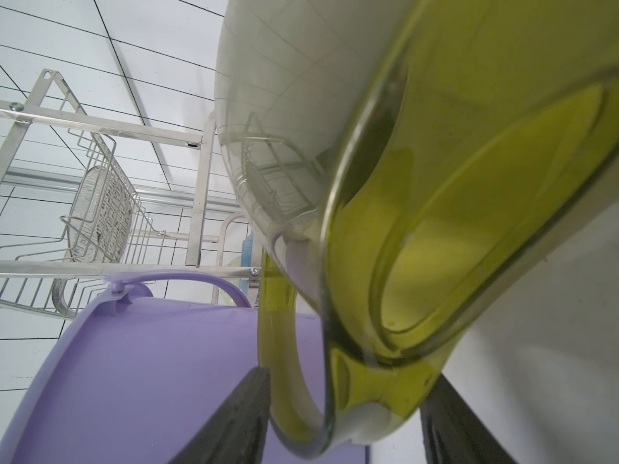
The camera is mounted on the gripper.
Query: Current distance from fingertips to the purple scoop?
A: 246 mm
B: 130 mm
Result: B
